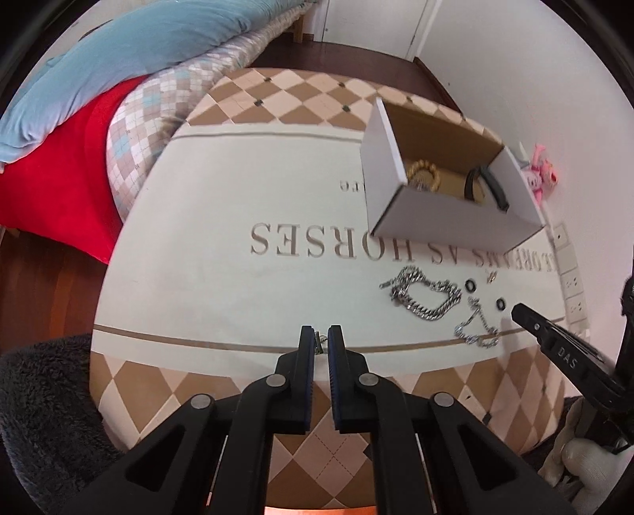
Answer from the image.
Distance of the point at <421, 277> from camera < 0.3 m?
yes
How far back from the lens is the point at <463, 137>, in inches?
Around 8.4 in.
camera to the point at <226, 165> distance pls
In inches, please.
Depth: 8.7 in.
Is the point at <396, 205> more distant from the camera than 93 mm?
yes
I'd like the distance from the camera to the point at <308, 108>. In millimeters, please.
It's 274 mm away.
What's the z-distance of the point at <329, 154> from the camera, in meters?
Roughly 0.243 m.
